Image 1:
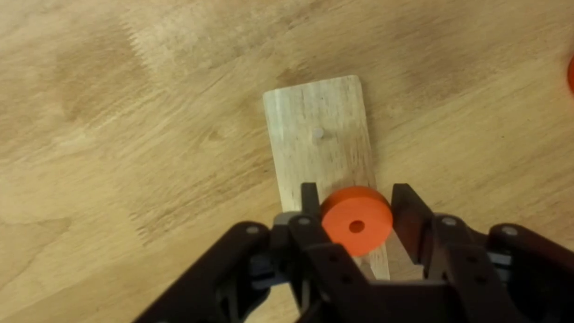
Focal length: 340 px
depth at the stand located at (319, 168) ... 0.184 m
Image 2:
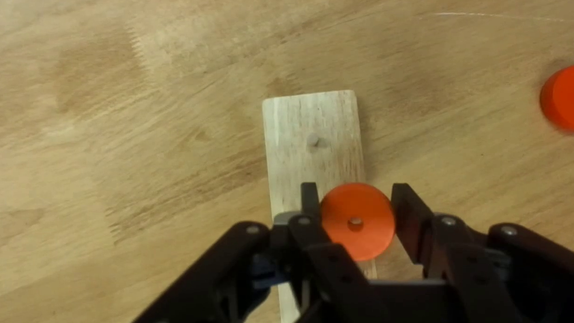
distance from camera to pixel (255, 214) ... 0.202 m
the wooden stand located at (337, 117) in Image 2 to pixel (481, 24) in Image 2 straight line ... 0.108 m
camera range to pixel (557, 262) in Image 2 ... 0.099 m
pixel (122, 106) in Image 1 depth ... 0.205 m
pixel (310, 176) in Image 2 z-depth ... 0.189 m
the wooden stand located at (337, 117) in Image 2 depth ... 0.192 m
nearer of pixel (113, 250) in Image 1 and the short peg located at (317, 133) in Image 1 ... the short peg located at (317, 133) in Image 1
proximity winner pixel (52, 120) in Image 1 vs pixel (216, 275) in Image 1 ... pixel (216, 275) in Image 1
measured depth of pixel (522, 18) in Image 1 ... 0.189 m
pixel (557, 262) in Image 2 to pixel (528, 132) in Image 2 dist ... 0.129 m
